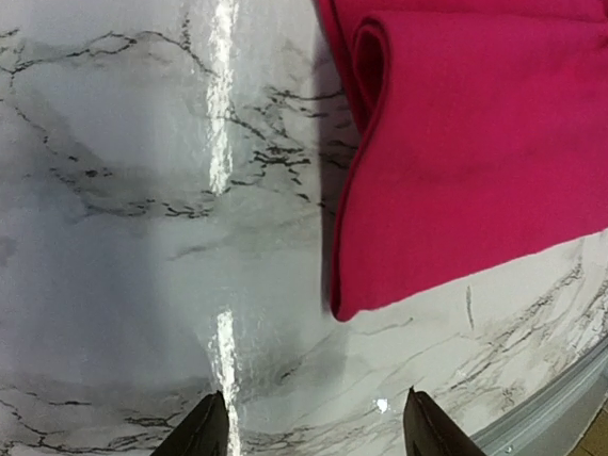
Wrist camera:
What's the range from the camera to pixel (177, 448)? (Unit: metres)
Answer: 0.065
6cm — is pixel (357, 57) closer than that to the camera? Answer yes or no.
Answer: No.
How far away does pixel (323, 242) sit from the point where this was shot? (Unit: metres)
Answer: 0.101
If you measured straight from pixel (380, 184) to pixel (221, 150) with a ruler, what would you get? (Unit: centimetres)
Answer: 4.2
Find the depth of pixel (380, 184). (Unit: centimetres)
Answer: 9.4
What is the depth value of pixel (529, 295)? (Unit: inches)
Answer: 6.5
